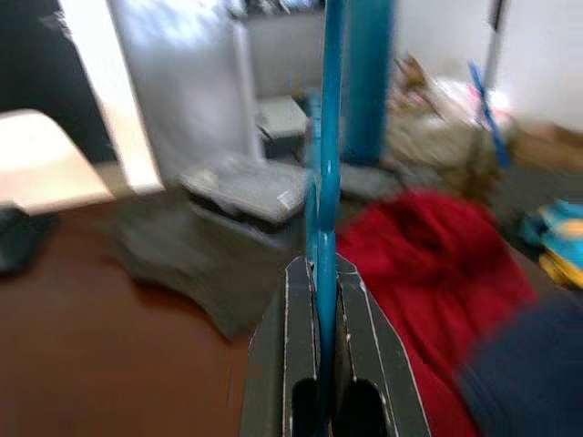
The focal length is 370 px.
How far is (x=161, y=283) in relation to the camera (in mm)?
349

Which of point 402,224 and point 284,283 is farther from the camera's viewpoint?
point 402,224

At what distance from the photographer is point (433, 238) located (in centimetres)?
31.0

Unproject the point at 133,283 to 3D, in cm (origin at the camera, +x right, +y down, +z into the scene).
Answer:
(-16.2, 6.8, 37.3)

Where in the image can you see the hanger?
[326, 137]

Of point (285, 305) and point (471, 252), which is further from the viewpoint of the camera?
point (471, 252)

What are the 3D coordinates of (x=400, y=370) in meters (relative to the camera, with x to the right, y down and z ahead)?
(0.019, 0.028, 0.068)

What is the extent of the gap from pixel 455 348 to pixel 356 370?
212 mm

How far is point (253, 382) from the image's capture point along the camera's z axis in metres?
0.068

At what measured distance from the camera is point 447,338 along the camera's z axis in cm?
25.7

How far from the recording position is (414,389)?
0.214ft

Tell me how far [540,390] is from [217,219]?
1.090 feet

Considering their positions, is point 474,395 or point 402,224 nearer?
point 474,395

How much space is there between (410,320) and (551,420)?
0.100m

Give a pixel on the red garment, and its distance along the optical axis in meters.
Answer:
[429,256], 0.307 meters

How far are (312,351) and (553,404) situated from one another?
0.197 m

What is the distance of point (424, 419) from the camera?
0.200 feet

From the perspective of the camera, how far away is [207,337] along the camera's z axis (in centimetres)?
30.3

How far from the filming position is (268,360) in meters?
0.070
